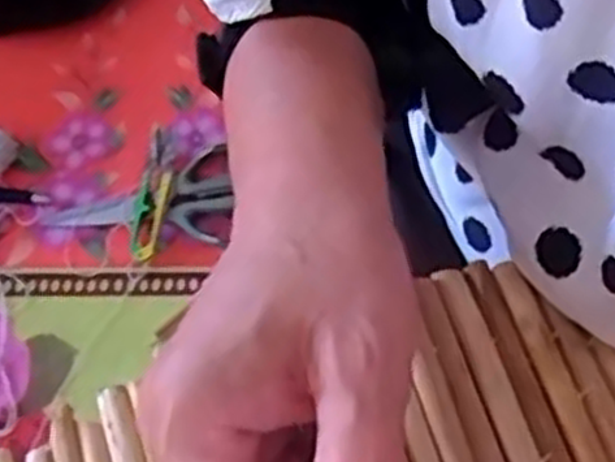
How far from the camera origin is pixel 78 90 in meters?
0.87

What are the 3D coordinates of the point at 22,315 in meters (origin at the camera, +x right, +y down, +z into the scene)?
(-0.233, 0.068, 0.799)

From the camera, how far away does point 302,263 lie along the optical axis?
24.9cm

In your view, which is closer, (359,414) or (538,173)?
(359,414)

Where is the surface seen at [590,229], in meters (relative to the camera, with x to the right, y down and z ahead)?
(0.091, 0.000, 0.307)

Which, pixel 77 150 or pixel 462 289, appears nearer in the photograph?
pixel 462 289

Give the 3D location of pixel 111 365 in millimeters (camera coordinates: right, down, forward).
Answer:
(-156, 106, 777)

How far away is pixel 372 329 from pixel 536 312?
0.360 ft

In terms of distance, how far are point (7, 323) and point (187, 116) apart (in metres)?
0.23

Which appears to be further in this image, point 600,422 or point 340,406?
point 600,422

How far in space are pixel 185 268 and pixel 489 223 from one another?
44.9 centimetres

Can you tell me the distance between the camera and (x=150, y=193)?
81.0 centimetres

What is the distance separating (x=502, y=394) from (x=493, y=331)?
0.02 metres

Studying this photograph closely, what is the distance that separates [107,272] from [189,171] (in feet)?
0.35

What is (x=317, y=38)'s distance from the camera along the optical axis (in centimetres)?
30.3

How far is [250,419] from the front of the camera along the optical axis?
0.24 metres

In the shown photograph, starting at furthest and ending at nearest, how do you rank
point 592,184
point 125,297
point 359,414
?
point 125,297
point 592,184
point 359,414

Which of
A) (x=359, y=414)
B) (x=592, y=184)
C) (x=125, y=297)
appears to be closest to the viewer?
(x=359, y=414)

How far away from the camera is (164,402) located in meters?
0.24

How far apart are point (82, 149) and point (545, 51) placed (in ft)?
2.10

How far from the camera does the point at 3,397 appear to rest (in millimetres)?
775

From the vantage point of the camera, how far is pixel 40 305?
0.80 meters

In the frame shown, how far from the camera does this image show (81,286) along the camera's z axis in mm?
802
